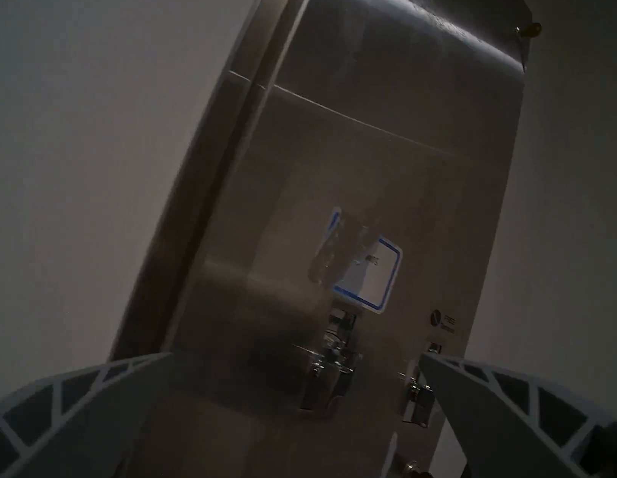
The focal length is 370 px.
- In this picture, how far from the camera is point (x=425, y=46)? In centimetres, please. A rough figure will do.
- Approximately 33 cm
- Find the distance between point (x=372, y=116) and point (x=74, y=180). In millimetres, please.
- Approximately 218 mm
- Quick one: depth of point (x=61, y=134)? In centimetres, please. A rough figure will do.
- Approximately 21 cm
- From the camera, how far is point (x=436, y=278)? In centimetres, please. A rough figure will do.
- Approximately 34 cm
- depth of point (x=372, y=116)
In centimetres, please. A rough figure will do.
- Approximately 29 cm
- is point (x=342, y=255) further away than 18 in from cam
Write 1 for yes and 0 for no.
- 0
